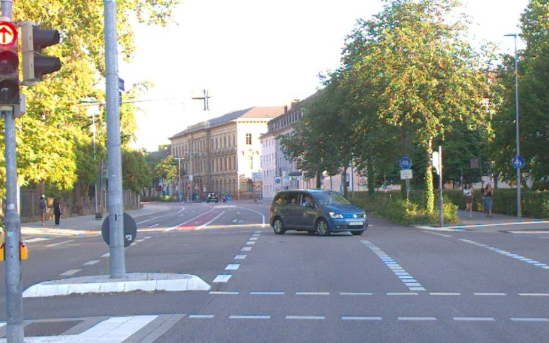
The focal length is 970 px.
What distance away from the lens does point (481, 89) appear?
4276 centimetres

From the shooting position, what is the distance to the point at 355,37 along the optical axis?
5021cm

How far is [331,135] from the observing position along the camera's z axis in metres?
71.5

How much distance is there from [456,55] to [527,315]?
3340cm

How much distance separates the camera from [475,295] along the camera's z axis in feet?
47.4

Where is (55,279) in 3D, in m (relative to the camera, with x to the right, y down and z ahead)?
(-4.15, 1.97, 18.62)

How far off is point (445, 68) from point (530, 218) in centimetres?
768

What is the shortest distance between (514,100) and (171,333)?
147 feet

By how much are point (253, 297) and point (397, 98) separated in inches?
1113

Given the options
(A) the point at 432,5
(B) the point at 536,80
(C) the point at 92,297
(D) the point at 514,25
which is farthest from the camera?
(D) the point at 514,25

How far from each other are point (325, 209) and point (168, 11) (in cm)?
1311

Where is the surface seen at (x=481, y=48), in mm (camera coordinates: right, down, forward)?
(8948, -5082, 41444)

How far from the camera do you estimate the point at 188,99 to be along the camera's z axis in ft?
137

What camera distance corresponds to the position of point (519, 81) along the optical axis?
54.5 m

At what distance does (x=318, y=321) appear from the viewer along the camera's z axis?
11588 millimetres

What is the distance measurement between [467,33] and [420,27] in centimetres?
212

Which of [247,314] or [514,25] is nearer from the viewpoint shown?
[247,314]

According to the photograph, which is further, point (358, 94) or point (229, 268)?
point (358, 94)

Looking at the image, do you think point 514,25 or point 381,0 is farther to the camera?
point 514,25

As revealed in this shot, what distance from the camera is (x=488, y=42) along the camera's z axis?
1616 inches

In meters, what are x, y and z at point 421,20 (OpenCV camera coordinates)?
(6.66, -6.50, 43.40)

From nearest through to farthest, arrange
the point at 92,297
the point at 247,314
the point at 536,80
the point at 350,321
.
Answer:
the point at 350,321 → the point at 247,314 → the point at 92,297 → the point at 536,80

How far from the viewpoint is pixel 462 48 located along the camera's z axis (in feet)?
135
